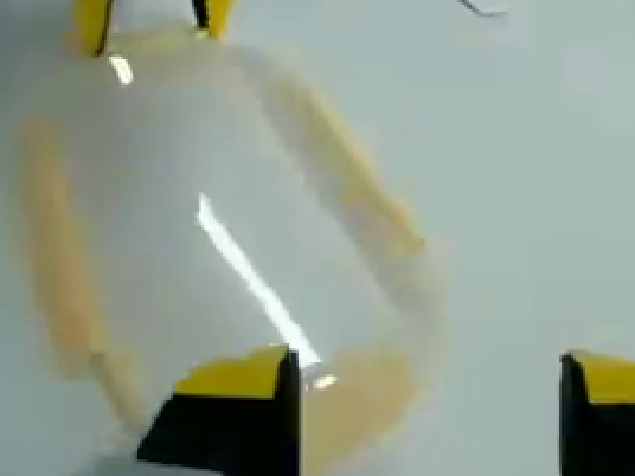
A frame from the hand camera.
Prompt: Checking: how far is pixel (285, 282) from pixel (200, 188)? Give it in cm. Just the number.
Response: 5.9

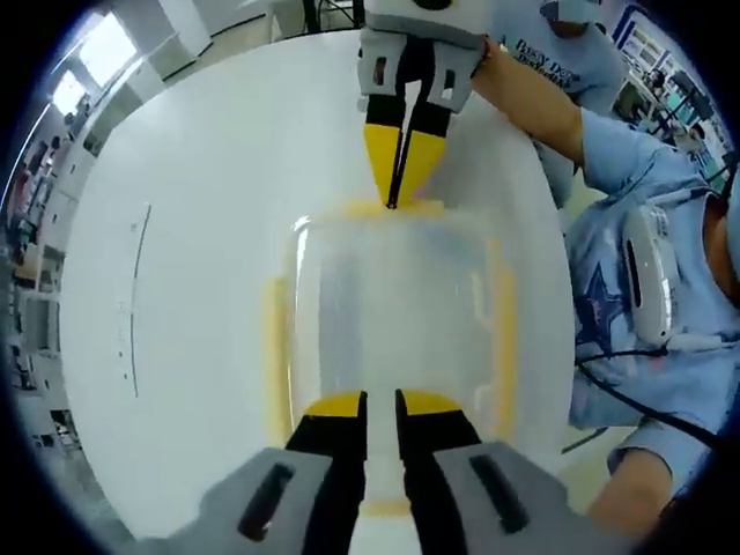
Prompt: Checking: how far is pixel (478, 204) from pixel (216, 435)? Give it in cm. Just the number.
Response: 38.4

